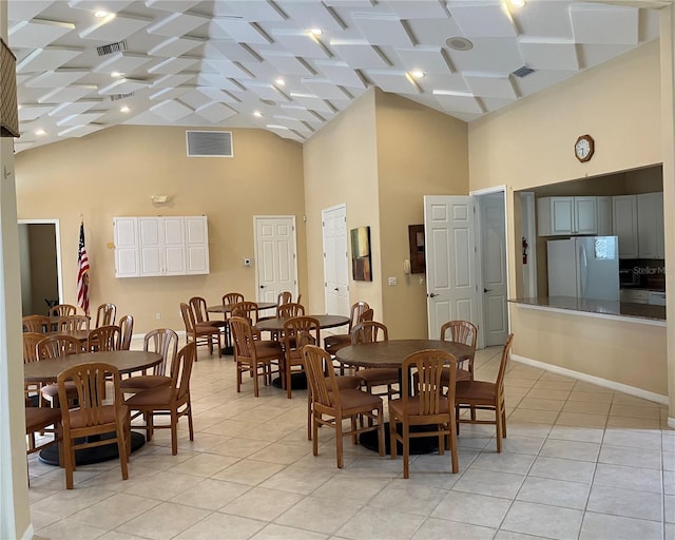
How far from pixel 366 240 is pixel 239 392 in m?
2.94

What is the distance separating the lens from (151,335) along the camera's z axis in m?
5.21

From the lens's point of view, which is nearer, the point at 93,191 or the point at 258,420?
the point at 258,420

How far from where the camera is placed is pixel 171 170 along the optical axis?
1050 centimetres

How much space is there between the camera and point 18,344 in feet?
9.37

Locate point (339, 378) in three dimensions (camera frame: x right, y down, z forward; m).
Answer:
(0.01, 0.94, 4.66)

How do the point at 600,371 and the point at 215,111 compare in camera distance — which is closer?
the point at 600,371

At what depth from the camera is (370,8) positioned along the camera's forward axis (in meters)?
5.12

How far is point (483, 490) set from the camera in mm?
3377

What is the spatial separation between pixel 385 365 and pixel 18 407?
2295 millimetres

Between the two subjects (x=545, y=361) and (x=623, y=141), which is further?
(x=545, y=361)

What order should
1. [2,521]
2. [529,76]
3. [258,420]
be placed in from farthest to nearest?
[529,76] → [258,420] → [2,521]

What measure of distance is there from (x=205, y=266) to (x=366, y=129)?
449 cm

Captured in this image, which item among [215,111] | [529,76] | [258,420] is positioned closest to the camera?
[258,420]

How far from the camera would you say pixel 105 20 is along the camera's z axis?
5344 mm

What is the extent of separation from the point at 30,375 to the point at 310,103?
589 centimetres

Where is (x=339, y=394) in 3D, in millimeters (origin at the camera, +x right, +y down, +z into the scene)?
(11, 890, 3807)

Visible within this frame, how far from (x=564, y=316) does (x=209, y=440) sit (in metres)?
4.22

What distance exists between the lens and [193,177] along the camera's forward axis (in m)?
10.6

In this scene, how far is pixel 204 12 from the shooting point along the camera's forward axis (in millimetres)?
5809

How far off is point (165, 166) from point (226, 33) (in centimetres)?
461

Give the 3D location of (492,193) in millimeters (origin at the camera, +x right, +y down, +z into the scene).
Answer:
(2165, -1072, 7492)

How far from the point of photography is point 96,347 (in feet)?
20.3
